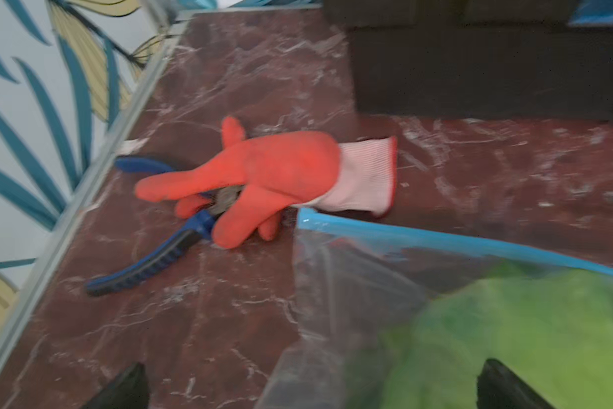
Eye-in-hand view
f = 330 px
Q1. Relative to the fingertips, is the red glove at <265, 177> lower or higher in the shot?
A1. higher

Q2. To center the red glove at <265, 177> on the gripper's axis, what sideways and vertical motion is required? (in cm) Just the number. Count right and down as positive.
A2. [-3.6, 2.3]

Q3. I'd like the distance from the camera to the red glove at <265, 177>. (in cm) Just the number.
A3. 25.6

